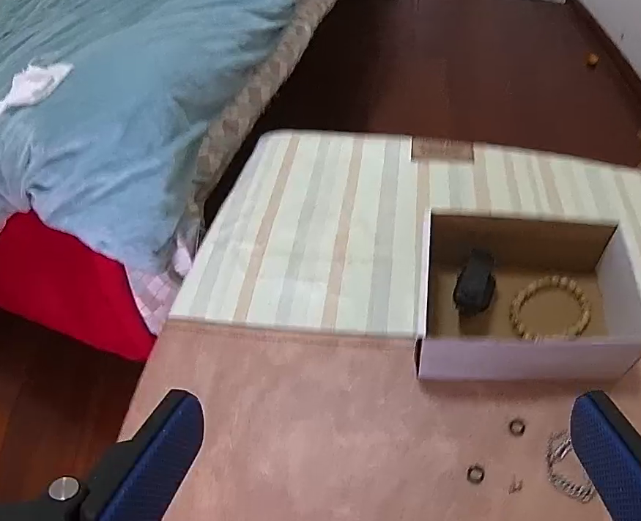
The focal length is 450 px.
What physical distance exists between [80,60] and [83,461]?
745mm

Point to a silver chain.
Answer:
[563,467]

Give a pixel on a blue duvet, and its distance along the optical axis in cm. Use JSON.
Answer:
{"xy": [88, 87], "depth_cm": 44.2}

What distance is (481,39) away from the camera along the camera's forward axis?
5.385 feet

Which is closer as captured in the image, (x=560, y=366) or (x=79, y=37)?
(x=560, y=366)

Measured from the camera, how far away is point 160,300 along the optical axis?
1.830ft

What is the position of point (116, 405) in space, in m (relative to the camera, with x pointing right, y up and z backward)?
(-0.440, -0.300, -0.848)

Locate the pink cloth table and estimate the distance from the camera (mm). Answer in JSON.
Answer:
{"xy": [345, 497], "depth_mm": 296}

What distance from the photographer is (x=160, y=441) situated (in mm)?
89

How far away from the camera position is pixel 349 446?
1.053ft

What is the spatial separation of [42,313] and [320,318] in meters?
0.595

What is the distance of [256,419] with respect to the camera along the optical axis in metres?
0.344

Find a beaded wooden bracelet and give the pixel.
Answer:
(549, 308)

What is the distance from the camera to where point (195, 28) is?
55.1 centimetres

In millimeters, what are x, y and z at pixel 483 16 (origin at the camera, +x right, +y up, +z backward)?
(736, 1171, -1811)

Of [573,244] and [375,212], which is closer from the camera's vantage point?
[573,244]

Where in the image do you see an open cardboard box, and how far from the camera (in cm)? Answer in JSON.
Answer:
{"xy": [532, 352], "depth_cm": 28.7}

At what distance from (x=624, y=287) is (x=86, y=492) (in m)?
0.386

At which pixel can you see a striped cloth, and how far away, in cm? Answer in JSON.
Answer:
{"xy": [321, 234], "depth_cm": 45.7}

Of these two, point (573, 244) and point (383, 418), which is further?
point (573, 244)

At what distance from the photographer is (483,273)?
33.6 centimetres

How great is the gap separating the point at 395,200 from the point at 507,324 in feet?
0.602

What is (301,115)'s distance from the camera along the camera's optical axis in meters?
1.386
